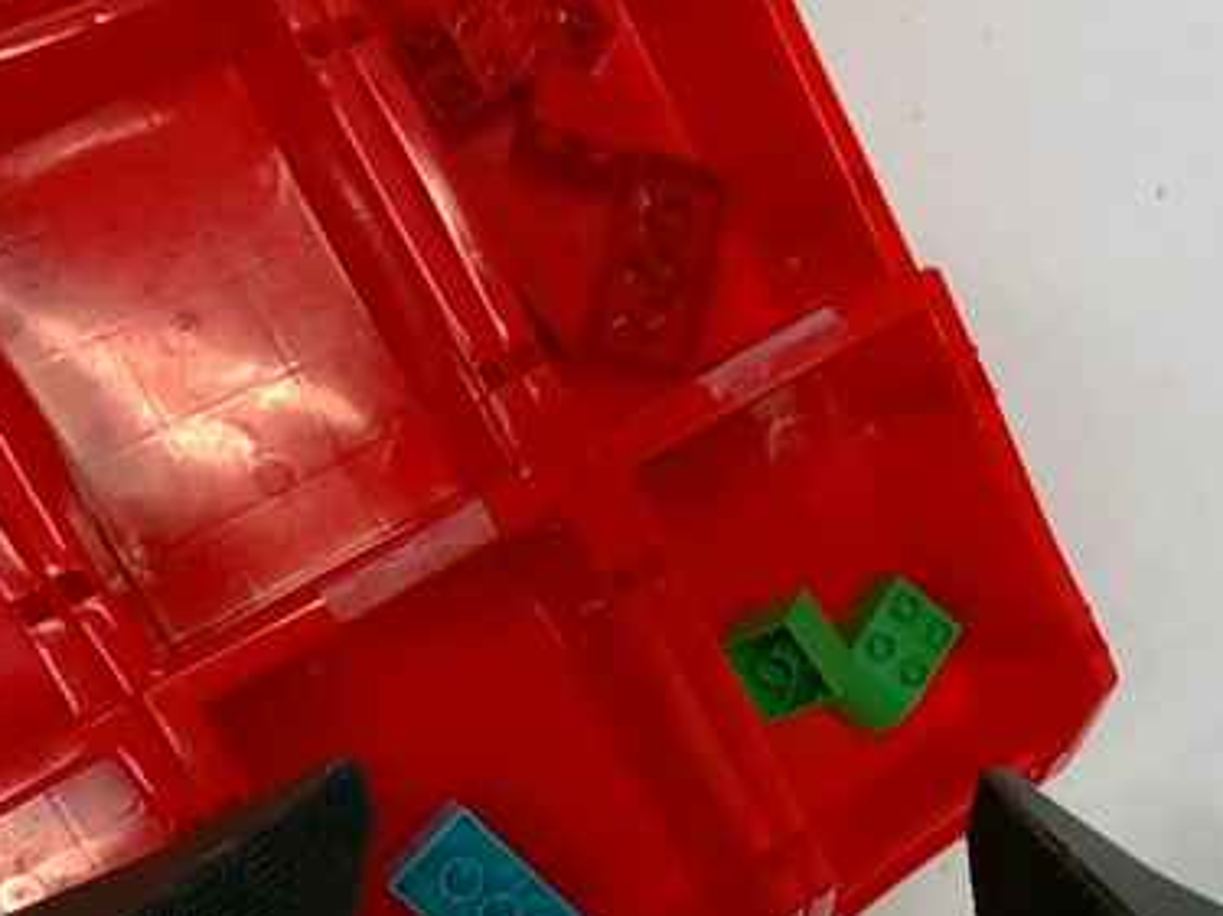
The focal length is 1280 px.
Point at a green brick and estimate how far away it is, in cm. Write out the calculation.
Position in the image: (901, 637)
Edges: (850, 720), (922, 592)
Apparent size = √((922 - 850)² + (720 - 592)²) = 147 px
Actual size ≈ 4.9 cm
Depth = focal length × actual size / apparent size = 1280 × 4.9 / 147 = 42.7 cm
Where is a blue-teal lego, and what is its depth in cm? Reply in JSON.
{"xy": [468, 885], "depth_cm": 37.8}
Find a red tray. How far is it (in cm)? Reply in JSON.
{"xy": [190, 418], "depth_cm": 36.9}
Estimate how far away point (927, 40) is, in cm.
45.1
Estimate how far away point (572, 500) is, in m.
0.32
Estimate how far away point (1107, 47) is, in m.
0.48
